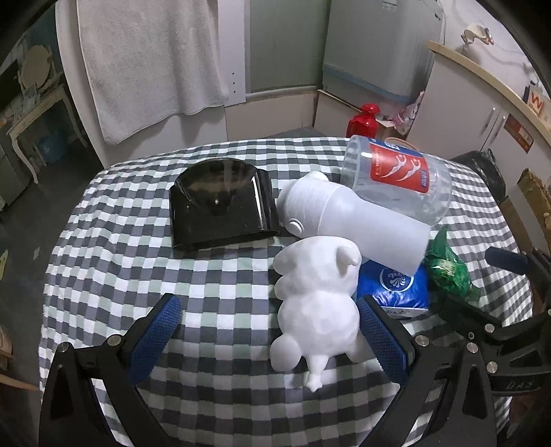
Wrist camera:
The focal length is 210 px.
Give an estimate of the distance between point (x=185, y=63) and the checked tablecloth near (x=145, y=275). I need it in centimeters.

Approximately 80.8 cm.

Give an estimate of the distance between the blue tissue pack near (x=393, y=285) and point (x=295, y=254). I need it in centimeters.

Approximately 6.6 cm.

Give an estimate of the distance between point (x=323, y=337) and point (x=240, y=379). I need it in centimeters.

Approximately 5.3 cm.

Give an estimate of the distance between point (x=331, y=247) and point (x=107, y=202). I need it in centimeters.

Approximately 19.4 cm.

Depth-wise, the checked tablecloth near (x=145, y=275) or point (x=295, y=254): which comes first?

The closer one is point (x=295, y=254).

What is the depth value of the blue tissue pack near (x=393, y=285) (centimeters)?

The blue tissue pack near (x=393, y=285) sits about 11.0 cm away.

